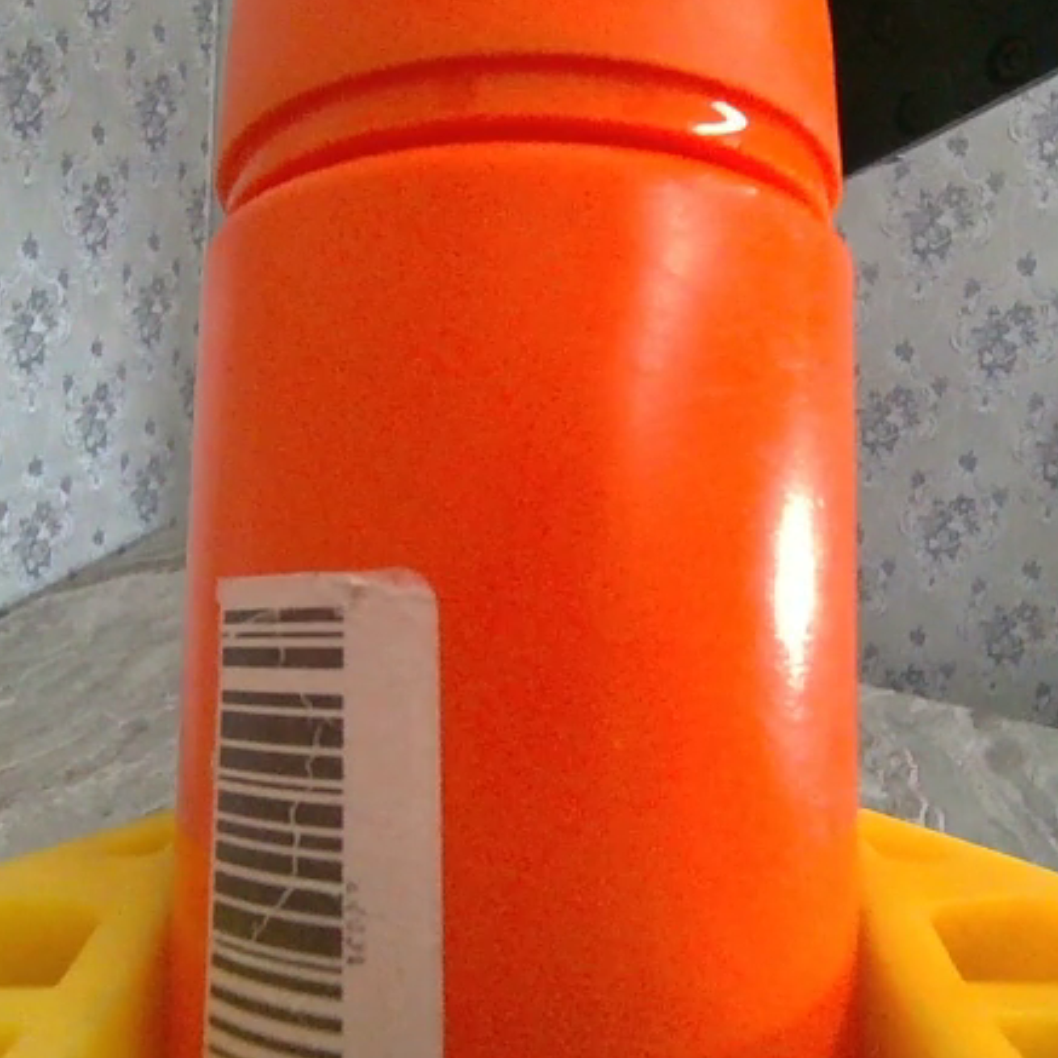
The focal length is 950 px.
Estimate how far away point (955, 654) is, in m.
0.665
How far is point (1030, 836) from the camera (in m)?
0.483
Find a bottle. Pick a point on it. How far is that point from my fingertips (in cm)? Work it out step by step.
Where the fingertips would meet: pixel (509, 857), depth ≈ 9.3 cm
Bottle: pixel (533, 524), depth ≈ 5.4 cm
Ahead = object depth − fingertip depth = 5.4 − 9.3 = -3.9 cm
Right of the fingertips ≈ 0.1 cm
Down from the fingertips ≈ -3.4 cm
Distance = √(ahead² + right² + down²) = √((-3.9)² + 0.1² + (-3.4)²) = 5.2 cm
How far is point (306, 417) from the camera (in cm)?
5.8
